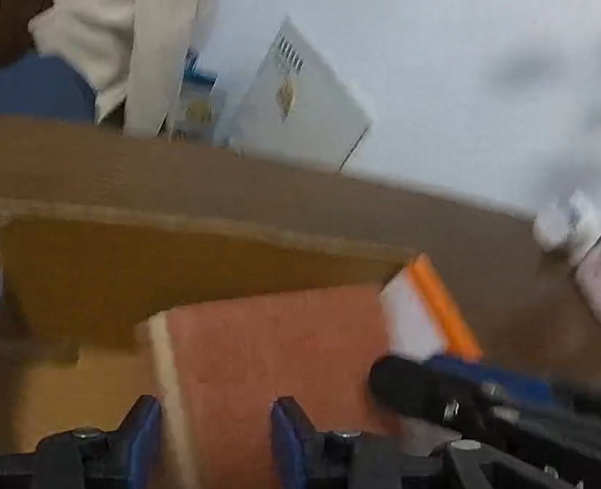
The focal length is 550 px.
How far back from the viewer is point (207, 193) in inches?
12.33

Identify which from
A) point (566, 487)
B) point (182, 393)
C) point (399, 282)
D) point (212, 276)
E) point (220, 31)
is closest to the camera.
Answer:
point (566, 487)

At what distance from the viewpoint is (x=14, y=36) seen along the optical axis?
2.131ft

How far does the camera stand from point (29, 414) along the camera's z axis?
168 millimetres

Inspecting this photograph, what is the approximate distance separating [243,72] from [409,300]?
1.24 meters

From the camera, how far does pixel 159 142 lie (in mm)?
326

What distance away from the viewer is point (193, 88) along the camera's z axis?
1419 mm

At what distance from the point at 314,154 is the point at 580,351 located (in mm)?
749

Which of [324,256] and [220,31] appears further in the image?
[220,31]

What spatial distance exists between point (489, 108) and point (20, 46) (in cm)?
68.7

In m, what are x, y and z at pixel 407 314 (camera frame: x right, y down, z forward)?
(0.047, 0.030, 0.235)

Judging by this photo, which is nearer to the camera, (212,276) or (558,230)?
(212,276)

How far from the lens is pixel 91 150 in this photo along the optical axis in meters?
0.29

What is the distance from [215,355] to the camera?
15.3 cm

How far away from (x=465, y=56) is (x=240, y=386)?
79.7cm

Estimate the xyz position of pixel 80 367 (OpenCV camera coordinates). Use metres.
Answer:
(-0.082, 0.046, 0.192)

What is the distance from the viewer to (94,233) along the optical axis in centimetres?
16.5

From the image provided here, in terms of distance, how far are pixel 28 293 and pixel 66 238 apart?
27 mm

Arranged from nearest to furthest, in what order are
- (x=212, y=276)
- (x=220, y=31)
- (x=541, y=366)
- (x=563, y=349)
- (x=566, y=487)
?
(x=566, y=487)
(x=212, y=276)
(x=541, y=366)
(x=563, y=349)
(x=220, y=31)

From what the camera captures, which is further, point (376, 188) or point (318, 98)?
point (318, 98)

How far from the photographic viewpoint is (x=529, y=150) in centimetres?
72.1

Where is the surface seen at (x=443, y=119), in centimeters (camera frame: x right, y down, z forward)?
(23.4, -20.1, 85.2)

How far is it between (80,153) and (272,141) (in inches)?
37.55
